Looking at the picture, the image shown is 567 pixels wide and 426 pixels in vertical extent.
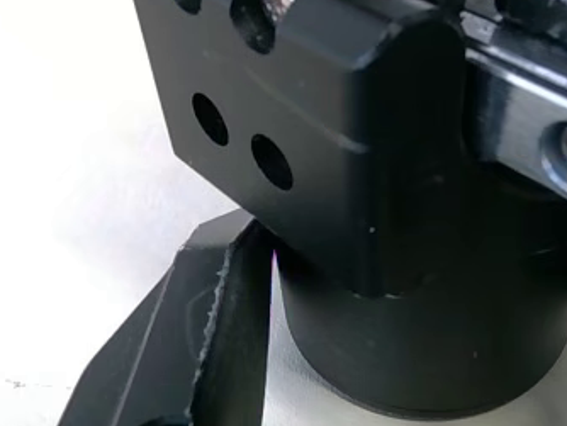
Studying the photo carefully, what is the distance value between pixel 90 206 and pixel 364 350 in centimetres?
6.4

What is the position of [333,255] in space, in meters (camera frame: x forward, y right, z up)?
(0.064, 0.005, -0.004)

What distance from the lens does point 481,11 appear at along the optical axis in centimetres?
5.8

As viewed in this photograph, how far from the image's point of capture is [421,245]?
2.45 inches

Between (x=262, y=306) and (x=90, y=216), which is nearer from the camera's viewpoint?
(x=262, y=306)

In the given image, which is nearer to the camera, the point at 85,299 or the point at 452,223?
the point at 452,223

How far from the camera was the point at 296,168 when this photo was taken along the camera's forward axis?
0.204ft

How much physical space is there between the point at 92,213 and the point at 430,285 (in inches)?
2.88

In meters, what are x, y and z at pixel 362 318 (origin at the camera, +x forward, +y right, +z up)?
(0.082, 0.010, -0.013)

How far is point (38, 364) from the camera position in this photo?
0.351 ft

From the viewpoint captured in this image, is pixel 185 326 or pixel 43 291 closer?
pixel 185 326

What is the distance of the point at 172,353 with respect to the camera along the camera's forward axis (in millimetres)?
65

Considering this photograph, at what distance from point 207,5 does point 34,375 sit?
68 mm

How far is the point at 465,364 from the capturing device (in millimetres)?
83

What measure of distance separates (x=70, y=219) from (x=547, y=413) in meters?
0.086

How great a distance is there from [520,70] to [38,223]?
96 millimetres

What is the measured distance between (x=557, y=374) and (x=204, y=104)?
2.54 inches

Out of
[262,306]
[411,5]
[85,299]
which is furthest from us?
[85,299]

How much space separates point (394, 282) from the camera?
0.063 metres

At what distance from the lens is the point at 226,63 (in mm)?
64

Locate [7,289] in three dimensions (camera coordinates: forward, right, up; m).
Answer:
(0.117, -0.044, -0.012)

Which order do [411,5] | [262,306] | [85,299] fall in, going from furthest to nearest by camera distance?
1. [85,299]
2. [262,306]
3. [411,5]

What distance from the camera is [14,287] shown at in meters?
0.117
